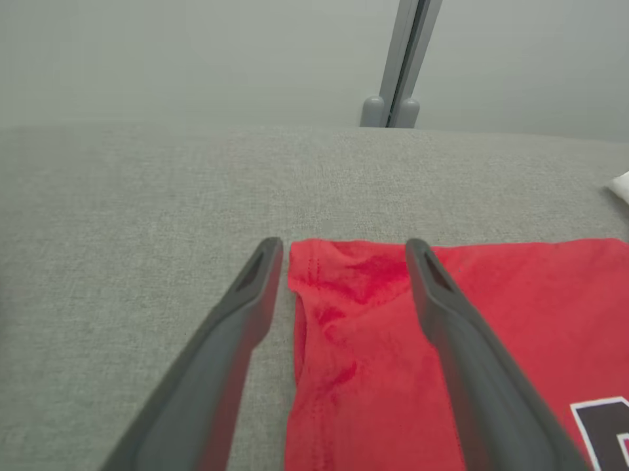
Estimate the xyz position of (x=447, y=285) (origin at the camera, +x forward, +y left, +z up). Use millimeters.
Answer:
(81, -35, -13)

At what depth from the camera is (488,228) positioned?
0.22 meters

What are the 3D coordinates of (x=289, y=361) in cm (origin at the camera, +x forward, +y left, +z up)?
(16.6, 1.2, -6.4)

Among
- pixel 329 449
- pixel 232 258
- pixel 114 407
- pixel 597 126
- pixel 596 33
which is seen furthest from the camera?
pixel 597 126

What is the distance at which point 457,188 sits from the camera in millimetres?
253

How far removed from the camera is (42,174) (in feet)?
0.86

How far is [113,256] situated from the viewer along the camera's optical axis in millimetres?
207

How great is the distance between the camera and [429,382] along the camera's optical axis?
0.501ft

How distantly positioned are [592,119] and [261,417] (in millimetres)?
829

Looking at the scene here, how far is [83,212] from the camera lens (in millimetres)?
232

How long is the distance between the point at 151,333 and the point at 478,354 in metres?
0.17

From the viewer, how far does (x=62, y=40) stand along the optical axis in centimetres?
50.6

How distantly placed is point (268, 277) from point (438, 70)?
59.1cm

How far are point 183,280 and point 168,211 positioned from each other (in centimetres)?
6.1

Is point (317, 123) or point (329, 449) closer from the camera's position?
point (329, 449)

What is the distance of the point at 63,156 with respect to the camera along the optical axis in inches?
10.92

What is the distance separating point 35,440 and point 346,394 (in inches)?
5.36

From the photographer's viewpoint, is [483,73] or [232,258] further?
[483,73]

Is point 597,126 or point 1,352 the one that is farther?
point 597,126

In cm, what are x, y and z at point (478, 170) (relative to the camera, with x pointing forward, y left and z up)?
(27.2, -14.7, 5.9)

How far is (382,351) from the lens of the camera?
0.525 ft

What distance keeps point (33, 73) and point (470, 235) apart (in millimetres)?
713

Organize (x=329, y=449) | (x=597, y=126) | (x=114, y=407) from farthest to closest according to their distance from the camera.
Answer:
(x=597, y=126), (x=114, y=407), (x=329, y=449)
